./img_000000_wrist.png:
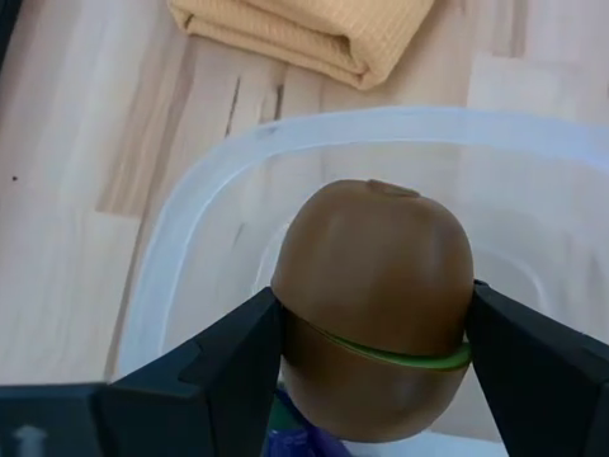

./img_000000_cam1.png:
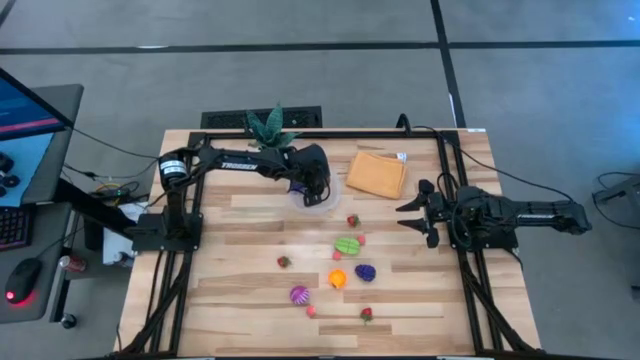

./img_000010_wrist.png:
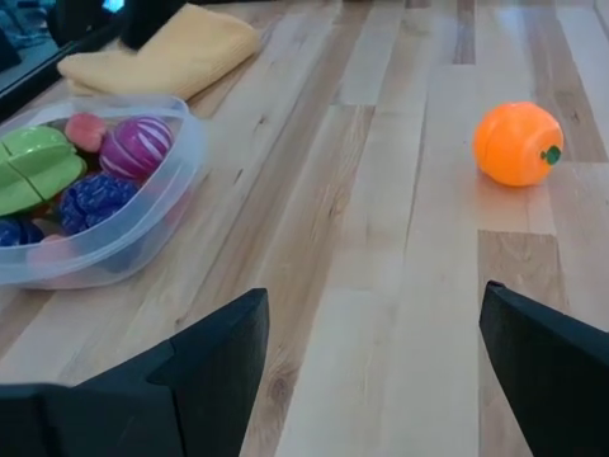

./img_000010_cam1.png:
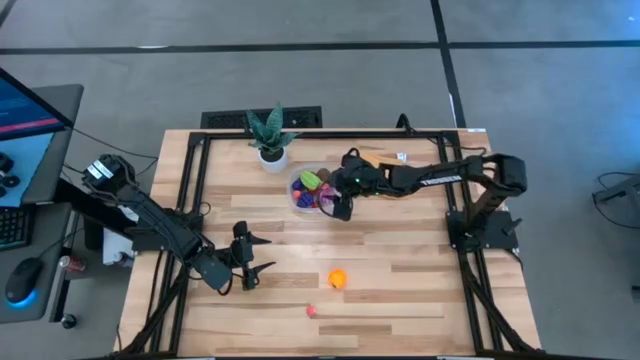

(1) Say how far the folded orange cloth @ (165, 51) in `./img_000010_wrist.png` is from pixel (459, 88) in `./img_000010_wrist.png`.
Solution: 33 cm
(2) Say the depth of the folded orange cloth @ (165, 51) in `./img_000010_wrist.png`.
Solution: 48 cm
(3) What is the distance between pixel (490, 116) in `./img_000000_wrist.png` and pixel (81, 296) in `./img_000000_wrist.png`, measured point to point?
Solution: 19 cm
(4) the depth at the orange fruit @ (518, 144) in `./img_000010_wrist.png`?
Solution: 25 cm
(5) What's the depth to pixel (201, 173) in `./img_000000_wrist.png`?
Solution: 19 cm
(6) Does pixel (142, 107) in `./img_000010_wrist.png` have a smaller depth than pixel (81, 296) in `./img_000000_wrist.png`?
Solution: no
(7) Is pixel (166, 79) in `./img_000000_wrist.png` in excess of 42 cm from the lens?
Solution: no
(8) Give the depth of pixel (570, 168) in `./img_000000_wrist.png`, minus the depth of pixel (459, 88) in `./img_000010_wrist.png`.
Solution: -23 cm
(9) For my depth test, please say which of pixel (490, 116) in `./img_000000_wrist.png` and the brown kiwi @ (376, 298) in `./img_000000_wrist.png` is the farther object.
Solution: pixel (490, 116) in `./img_000000_wrist.png`
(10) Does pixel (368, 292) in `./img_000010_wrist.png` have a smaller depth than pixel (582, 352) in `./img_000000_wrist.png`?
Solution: no
